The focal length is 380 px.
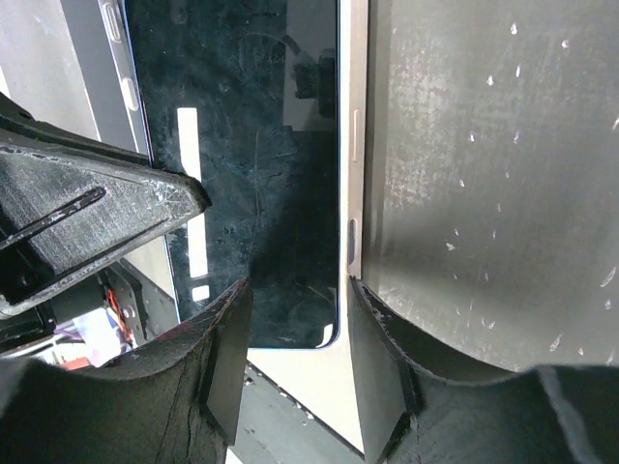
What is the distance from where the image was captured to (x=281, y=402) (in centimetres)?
24.3

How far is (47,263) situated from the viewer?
0.142 meters

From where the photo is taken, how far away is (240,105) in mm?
142

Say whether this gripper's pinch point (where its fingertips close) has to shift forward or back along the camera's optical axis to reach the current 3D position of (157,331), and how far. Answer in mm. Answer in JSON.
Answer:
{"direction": "forward", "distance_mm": 227}

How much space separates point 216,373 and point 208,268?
0.092m

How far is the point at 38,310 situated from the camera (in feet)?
1.235

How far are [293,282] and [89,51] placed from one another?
22.7 centimetres

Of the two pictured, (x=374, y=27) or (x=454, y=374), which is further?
(x=374, y=27)

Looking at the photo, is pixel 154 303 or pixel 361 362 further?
pixel 154 303

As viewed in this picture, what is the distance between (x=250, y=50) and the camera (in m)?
0.133

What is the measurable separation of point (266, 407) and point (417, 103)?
22.1 centimetres

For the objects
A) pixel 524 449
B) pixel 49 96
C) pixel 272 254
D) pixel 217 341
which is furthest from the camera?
pixel 49 96

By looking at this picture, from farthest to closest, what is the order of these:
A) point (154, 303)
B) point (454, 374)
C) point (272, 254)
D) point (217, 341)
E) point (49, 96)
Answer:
1. point (49, 96)
2. point (154, 303)
3. point (272, 254)
4. point (217, 341)
5. point (454, 374)

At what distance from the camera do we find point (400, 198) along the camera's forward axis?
0.134 metres

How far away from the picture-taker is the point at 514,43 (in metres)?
0.095

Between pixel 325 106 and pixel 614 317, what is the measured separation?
0.108 meters

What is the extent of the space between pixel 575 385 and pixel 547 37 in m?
0.090

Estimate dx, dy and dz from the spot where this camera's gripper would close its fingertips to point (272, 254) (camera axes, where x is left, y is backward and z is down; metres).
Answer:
(0.012, -0.014, -0.012)

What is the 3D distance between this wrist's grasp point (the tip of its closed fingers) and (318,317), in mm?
30

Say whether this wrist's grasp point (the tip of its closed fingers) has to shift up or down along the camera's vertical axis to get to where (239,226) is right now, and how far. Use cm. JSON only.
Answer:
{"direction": "up", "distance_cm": 2.4}

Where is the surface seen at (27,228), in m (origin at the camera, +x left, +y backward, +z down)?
(0.102, -0.135, -0.002)

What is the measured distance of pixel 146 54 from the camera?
0.140 meters

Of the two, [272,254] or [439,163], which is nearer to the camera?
[439,163]

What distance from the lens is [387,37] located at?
118 mm

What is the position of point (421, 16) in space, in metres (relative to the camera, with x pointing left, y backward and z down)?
(-0.032, -0.109, -0.063)

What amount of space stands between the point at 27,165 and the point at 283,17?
0.102 meters

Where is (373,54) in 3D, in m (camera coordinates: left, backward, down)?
(-0.021, -0.123, -0.059)
